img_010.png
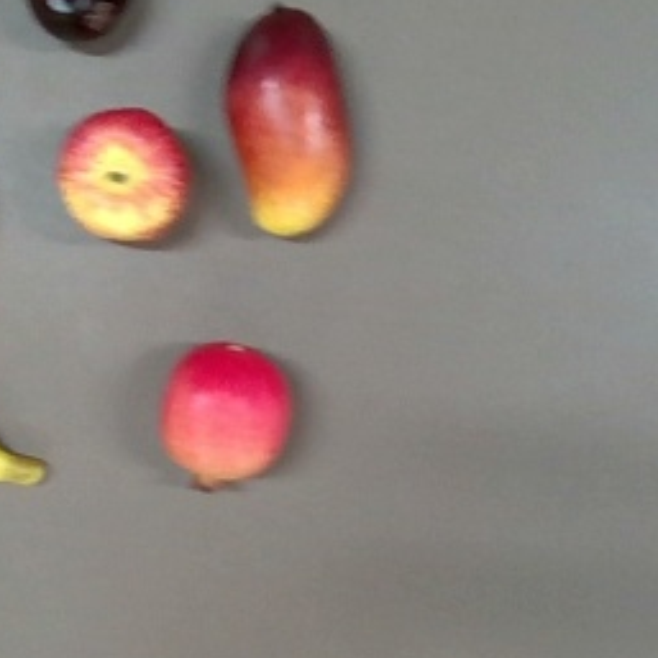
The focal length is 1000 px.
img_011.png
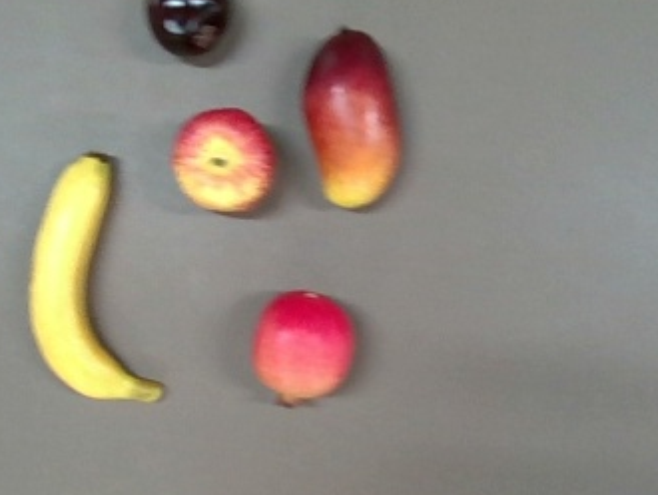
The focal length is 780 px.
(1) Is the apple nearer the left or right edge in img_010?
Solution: Left
